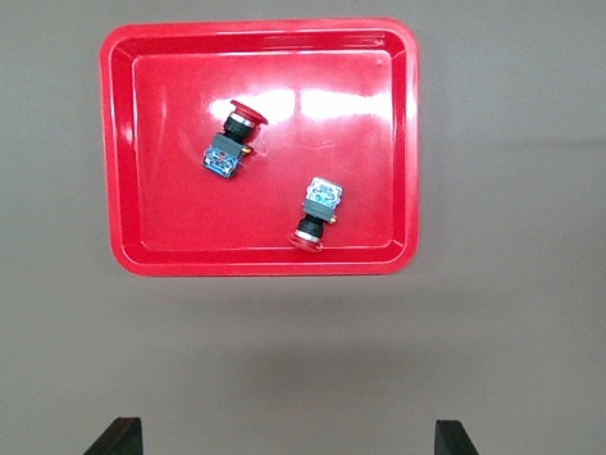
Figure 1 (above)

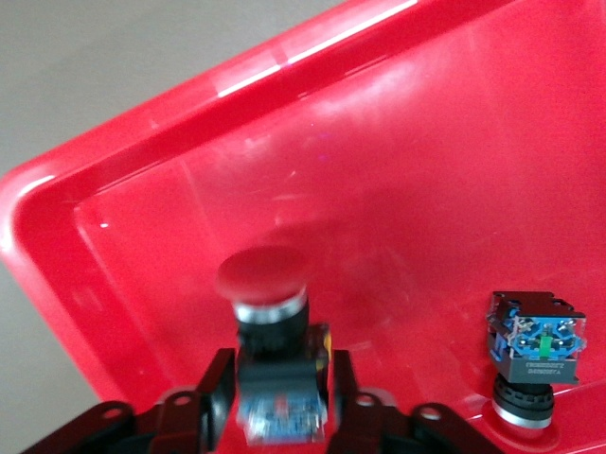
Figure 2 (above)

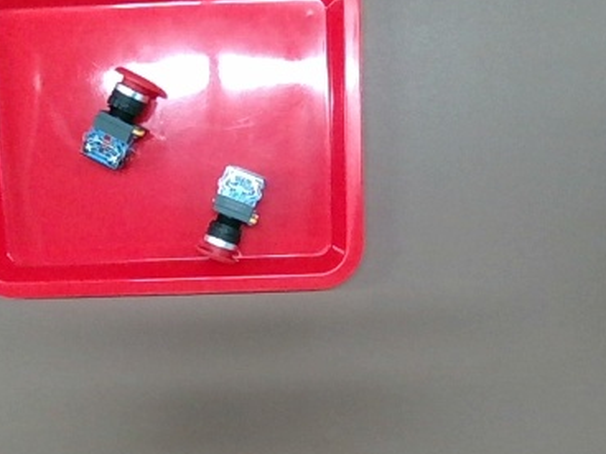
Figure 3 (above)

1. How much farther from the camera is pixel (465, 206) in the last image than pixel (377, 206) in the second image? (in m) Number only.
0.369
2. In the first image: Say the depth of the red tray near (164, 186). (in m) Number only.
0.568
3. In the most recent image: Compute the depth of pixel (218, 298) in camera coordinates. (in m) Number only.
0.559
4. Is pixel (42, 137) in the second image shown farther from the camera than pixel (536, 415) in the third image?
No.
